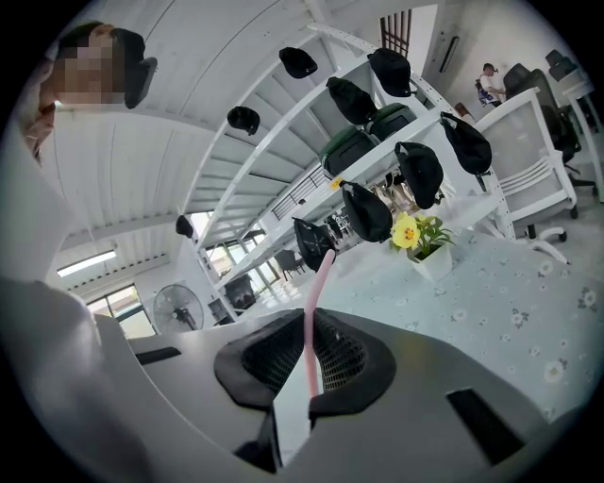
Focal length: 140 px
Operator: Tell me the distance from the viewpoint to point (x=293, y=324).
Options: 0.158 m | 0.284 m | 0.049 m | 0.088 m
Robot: 0.088 m
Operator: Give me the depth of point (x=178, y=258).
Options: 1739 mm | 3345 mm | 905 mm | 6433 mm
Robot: 3345 mm
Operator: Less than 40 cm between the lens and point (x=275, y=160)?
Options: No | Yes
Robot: No
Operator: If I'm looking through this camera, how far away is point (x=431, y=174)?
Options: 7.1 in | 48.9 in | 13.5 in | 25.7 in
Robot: 13.5 in
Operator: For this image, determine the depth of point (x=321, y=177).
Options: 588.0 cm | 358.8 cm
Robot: 588.0 cm
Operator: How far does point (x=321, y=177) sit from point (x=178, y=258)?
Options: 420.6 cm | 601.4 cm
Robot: 601.4 cm
